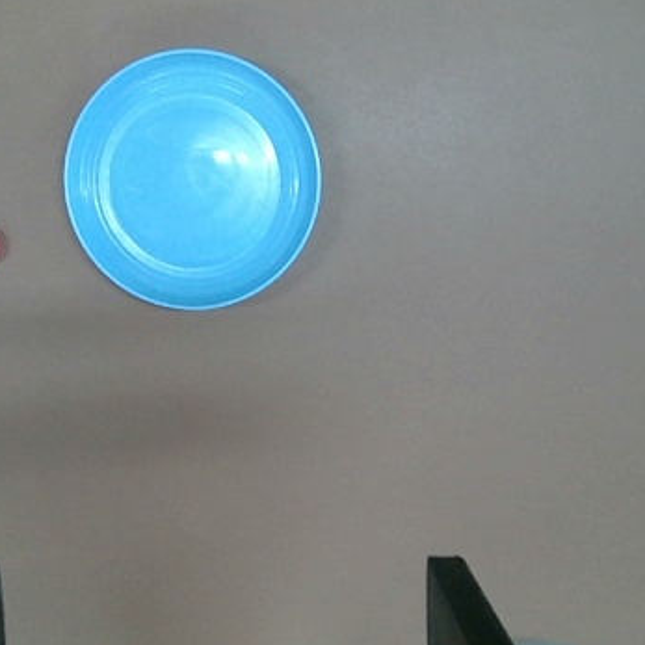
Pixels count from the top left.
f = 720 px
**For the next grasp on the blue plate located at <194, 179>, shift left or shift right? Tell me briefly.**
Left, judging by the image.

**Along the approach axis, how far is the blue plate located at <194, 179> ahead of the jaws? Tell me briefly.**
Something like 16.7 inches.

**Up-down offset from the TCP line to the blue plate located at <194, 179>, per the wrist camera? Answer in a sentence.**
Jog 4.5 inches up.

